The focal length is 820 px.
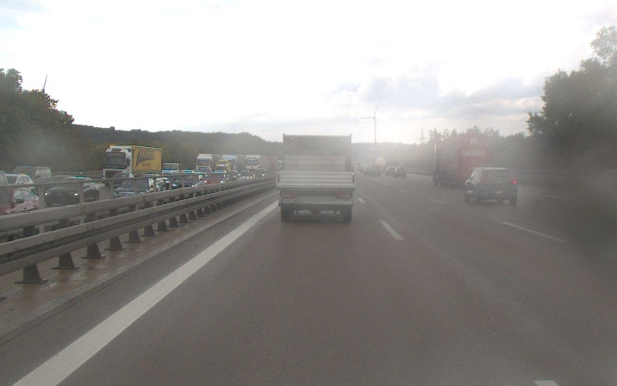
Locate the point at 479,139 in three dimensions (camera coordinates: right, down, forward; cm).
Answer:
(1273, -383, 6043)

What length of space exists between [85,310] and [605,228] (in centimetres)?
1576

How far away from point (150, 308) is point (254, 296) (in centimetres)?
148

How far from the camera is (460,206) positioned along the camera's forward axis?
32.4m

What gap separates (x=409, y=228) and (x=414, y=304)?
36.9 ft

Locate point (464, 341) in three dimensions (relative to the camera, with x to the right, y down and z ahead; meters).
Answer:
(1.41, 1.27, 7.38)

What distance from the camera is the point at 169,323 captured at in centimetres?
820

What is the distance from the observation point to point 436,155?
60.9 m

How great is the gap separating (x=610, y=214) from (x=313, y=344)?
22407mm

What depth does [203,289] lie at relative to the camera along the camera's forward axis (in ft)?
34.4

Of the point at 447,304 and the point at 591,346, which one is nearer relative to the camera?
the point at 591,346

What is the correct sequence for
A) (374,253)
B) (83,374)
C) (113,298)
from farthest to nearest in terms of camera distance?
(374,253)
(113,298)
(83,374)

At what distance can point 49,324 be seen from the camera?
8068 mm

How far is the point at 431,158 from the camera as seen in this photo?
7415 centimetres

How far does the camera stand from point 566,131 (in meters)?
76.5

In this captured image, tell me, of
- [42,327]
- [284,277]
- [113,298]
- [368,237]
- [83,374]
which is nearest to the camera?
[83,374]

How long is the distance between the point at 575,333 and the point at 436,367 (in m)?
1.91

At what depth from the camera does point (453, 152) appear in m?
60.7

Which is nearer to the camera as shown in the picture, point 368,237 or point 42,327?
point 42,327

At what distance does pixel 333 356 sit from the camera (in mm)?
6781

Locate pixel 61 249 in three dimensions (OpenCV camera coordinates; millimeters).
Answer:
(-3022, 661, 10251)

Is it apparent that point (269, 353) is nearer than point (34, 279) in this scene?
Yes

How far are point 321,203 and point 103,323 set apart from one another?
490 inches
